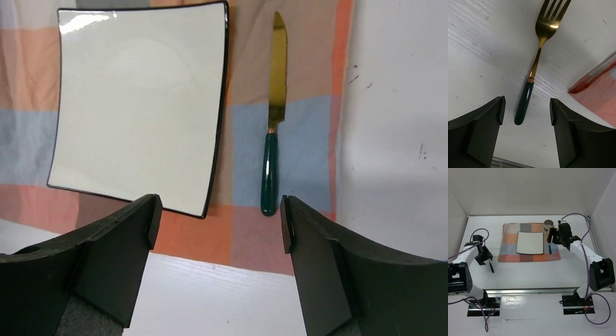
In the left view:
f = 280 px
Ignoring sideways offset, the knife @ (273,140) is ahead of the fingertips along the gripper's axis by 10.7 cm.
Only counting the approach direction, the square white plate @ (140,105) is forward of the fingertip plane by 16.7 cm.
In the left-right direction, the square white plate @ (140,105) is displaced from the claw by 9.6 cm to the left.
Relative to the gripper, the knife @ (273,140) is on the right.
